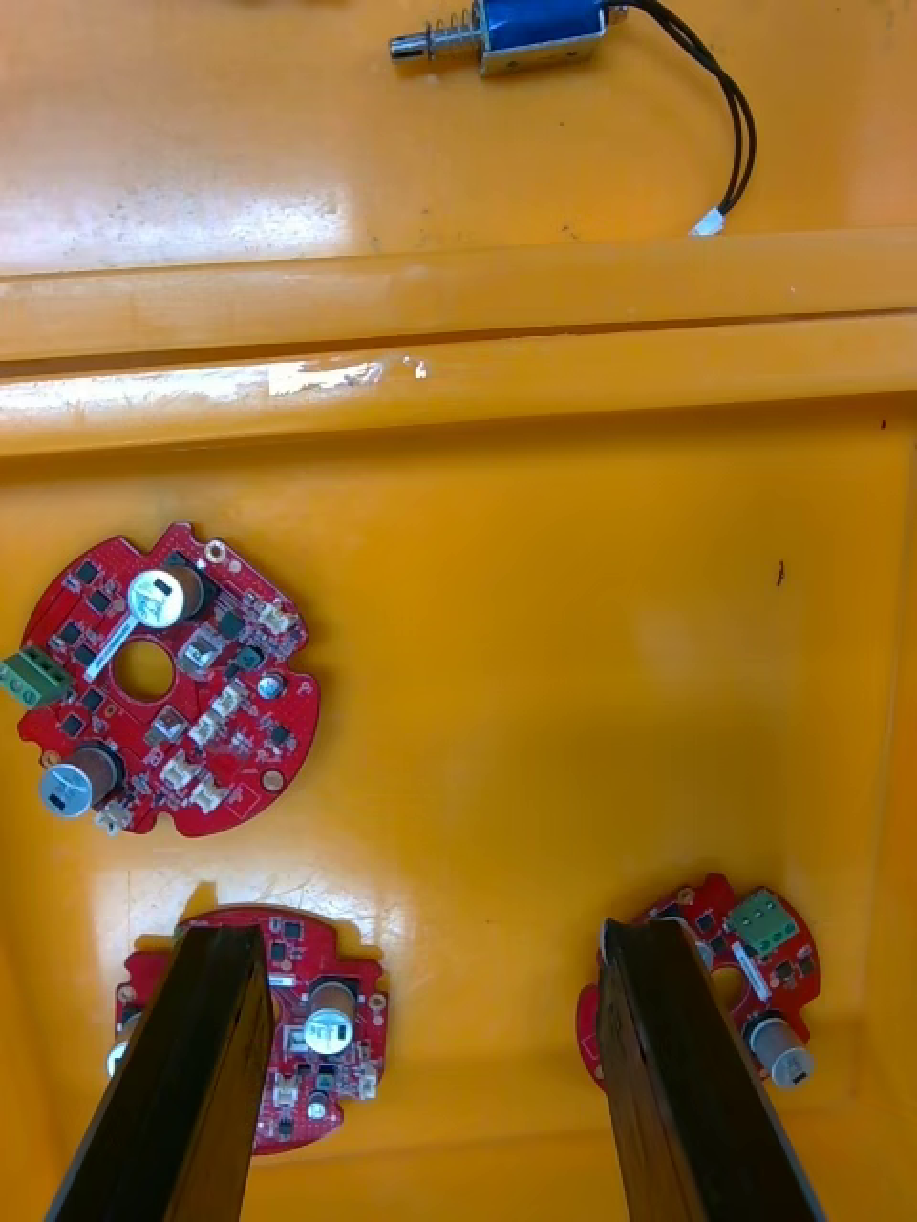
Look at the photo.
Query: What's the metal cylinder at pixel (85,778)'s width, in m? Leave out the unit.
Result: 0.015
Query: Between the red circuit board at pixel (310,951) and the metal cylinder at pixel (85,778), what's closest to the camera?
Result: metal cylinder
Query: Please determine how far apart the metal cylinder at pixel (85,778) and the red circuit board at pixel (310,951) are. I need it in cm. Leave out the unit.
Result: 9.9
